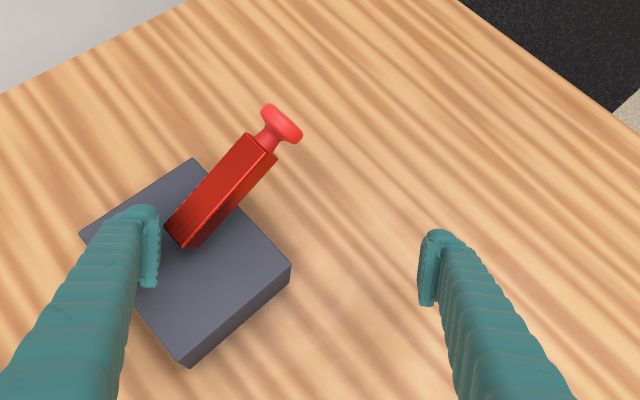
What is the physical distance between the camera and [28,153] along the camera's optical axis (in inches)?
15.44

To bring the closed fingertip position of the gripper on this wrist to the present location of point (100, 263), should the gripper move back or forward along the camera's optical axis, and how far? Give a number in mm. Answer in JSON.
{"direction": "back", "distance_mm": 121}

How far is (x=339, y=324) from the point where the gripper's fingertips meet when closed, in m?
0.090

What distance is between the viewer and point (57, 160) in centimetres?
39.2

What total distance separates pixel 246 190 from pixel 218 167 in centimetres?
2.4

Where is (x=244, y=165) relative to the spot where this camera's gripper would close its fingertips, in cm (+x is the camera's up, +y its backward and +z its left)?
(5.7, 2.2, 2.9)

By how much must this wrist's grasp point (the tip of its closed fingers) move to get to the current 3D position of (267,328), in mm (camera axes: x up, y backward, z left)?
(-66, -45, 23)

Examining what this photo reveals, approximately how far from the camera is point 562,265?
396 millimetres

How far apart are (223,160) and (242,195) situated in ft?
0.089

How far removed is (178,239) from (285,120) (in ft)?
0.341

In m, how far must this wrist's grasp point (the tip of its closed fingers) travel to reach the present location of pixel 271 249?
0.028

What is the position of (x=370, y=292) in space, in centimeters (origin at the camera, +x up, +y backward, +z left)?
(-7.7, -36.7, -4.2)

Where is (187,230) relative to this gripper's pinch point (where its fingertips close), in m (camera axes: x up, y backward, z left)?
(0.015, 0.015, 0.067)

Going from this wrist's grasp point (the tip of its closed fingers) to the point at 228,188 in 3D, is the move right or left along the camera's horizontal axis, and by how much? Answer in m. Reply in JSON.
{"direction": "left", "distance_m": 0.040}

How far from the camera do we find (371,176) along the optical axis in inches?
16.41

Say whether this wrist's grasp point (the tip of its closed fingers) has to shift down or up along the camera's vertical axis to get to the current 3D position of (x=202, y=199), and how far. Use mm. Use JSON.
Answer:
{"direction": "up", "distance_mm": 35}

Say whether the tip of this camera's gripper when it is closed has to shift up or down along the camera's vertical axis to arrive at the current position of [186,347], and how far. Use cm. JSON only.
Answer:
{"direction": "down", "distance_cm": 6.1}

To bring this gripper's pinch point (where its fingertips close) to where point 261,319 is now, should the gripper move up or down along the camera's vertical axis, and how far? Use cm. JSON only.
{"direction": "down", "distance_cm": 6.0}

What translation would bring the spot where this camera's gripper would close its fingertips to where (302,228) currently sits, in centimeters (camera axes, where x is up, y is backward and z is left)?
(1.0, -8.6, -0.3)

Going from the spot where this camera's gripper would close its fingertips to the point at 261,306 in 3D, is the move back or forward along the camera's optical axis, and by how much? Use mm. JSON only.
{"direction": "forward", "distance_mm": 48}
